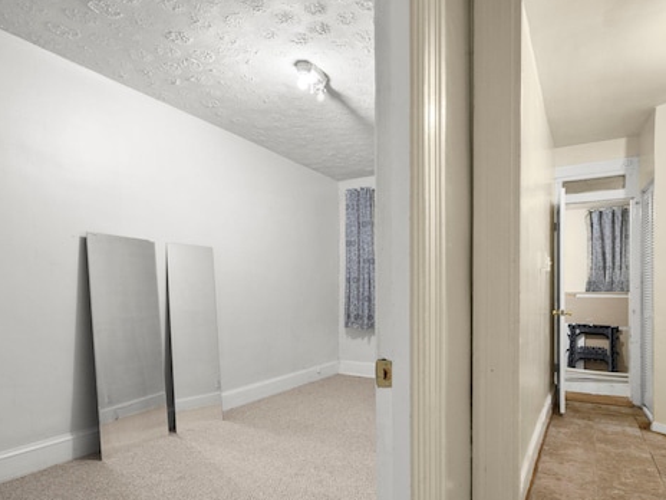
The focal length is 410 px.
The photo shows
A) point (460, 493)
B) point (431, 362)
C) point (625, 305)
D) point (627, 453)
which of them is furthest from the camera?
point (625, 305)

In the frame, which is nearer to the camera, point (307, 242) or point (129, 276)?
point (129, 276)

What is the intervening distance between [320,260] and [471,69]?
3.90m

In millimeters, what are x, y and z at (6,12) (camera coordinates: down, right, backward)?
(-1274, -1734, -2501)

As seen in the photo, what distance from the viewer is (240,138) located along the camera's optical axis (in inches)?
165

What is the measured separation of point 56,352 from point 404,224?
9.06 ft

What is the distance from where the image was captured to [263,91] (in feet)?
10.4

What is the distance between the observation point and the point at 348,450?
2.82 m

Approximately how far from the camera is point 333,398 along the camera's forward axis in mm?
4159

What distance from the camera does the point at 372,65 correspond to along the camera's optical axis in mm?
2709

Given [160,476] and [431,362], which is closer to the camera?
[431,362]

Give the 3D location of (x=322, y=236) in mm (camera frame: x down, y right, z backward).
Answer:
(-164, -106, -5254)

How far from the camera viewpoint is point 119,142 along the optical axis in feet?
10.7

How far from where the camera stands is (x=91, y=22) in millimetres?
2501

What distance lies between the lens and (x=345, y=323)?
212 inches

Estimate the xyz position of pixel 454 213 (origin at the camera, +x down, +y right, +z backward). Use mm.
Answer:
(-112, 381, -1235)

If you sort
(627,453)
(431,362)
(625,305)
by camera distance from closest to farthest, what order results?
(431,362) < (627,453) < (625,305)

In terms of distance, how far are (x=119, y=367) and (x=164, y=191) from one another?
4.56ft

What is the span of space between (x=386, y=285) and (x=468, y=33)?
3.32ft

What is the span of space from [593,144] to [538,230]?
6.26 ft

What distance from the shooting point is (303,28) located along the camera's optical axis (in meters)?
2.39

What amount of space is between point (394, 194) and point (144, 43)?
2341 millimetres

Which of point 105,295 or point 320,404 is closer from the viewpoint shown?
point 105,295
